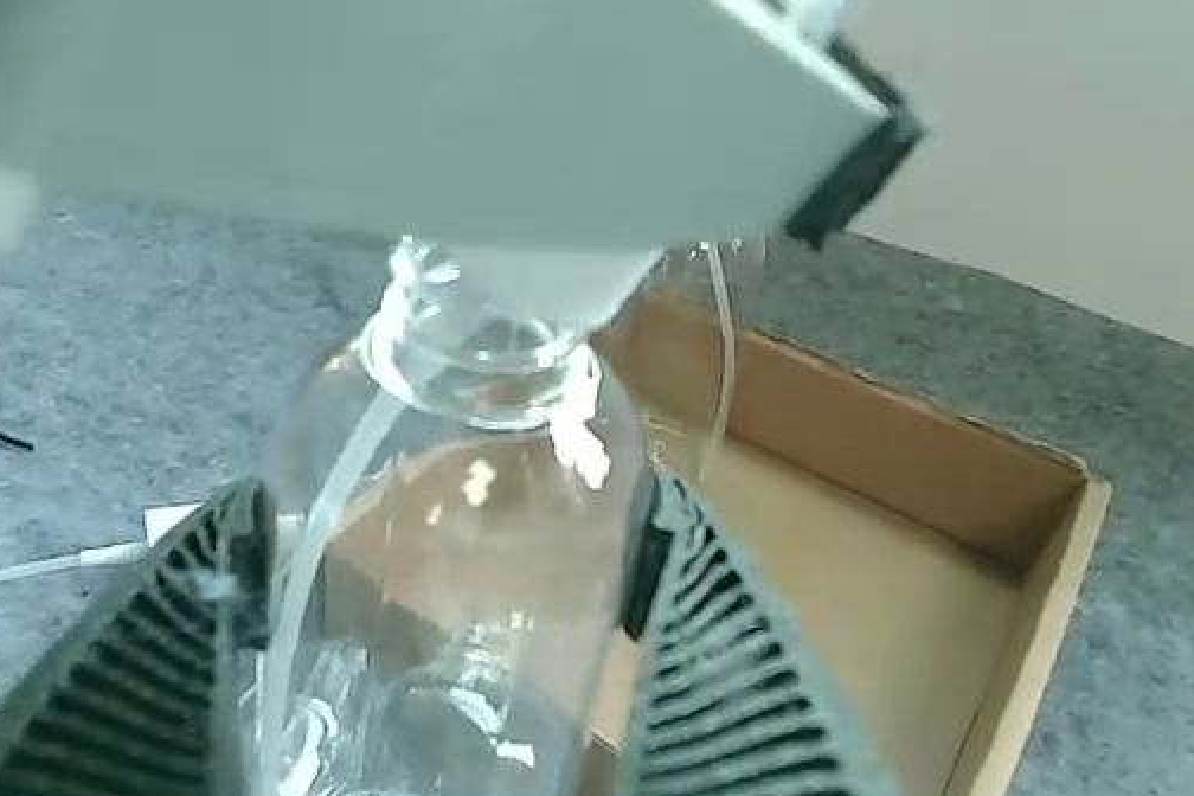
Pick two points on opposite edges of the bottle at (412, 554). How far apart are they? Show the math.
Physical span: about 3.7 cm
Opposite edges: (280, 550), (626, 561)
Apparent span = sqrt((626 - 280)^2 + (561 - 550)^2) = 346 px
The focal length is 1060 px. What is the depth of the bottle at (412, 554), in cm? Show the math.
Depth = focal length * physical span / apparent span = 1060 * 3.7 / 346 = 11.3 cm
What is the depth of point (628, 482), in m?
0.115
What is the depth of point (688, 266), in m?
0.302
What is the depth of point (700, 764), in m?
0.084
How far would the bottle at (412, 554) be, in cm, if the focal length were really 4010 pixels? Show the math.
Depth = focal length * physical span / apparent span = 4010 * 3.7 / 346 = 42.9 cm
